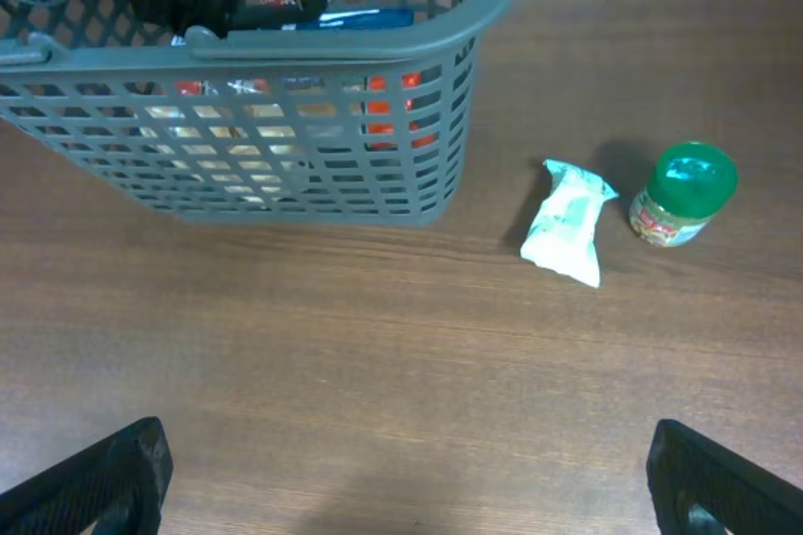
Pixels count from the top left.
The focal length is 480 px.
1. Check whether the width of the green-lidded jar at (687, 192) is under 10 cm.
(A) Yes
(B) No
(A)
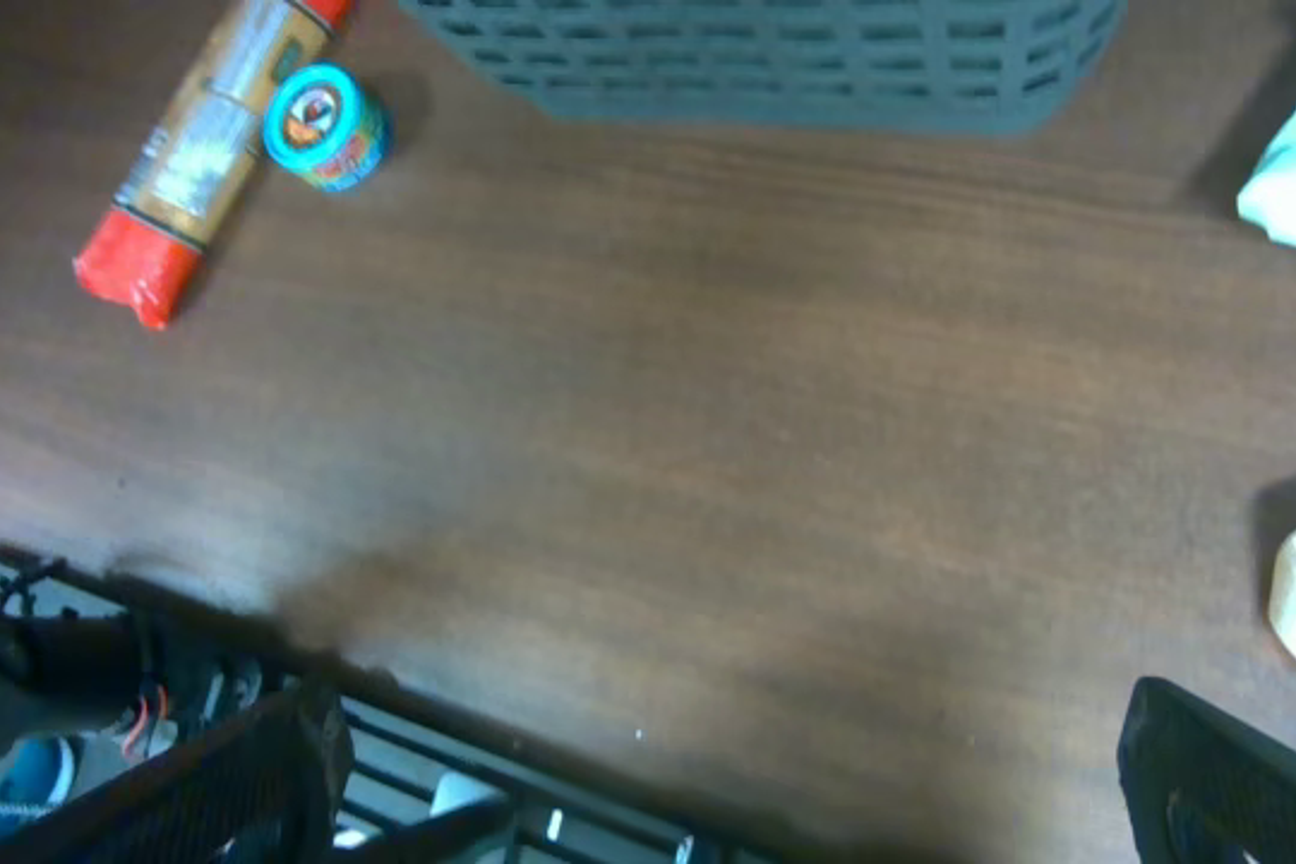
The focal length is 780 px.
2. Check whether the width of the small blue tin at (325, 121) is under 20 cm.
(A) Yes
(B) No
(A)
